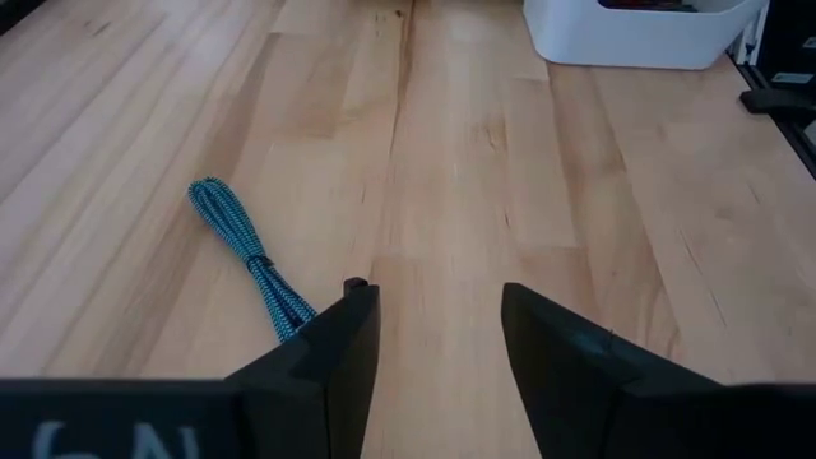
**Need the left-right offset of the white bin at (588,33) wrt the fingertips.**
Right 15.1 cm.

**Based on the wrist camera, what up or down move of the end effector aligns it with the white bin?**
Up 9.9 cm.

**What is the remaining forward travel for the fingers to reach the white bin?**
31.7 cm.

